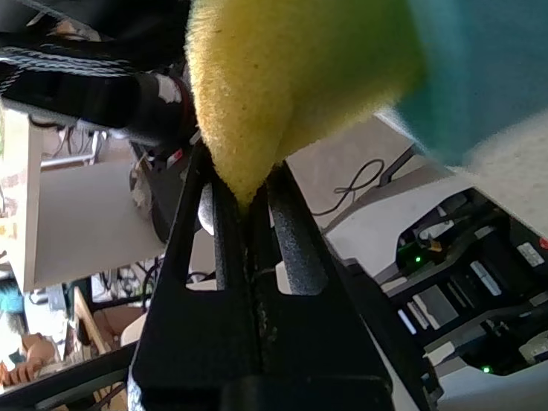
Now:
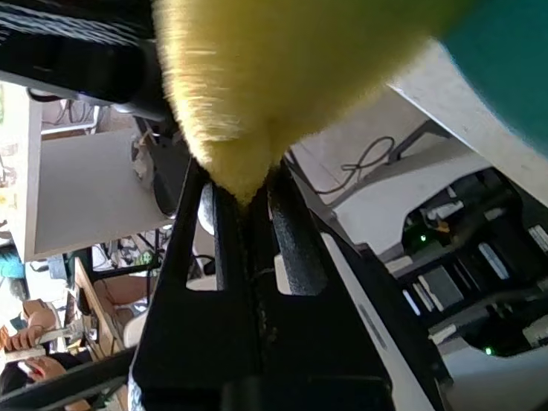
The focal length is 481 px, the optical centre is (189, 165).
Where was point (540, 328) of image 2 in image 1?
[536, 345]
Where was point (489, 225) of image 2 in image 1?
[480, 243]
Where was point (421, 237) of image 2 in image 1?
[416, 258]
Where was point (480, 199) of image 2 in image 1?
[470, 218]
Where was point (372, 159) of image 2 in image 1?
[364, 181]
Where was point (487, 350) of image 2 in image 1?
[485, 368]
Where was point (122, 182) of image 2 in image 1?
[120, 211]
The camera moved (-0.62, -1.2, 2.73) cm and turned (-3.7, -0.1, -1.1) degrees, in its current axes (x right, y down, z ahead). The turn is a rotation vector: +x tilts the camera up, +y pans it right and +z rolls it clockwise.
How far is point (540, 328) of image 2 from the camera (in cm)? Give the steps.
Same point in image 1: (536, 345)
Lens distortion: too large to triangulate
Depth ≈ 92.8 cm
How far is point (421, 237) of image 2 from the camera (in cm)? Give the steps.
Same point in image 1: (416, 258)
Lens distortion: small
Without the rotation = (416, 258) rotated by (3.7, 0.1, 1.1) degrees = (413, 230)
Disparity in x = 413 − 421 = -8 px, too small to triangulate
Depth ≈ 103.4 cm
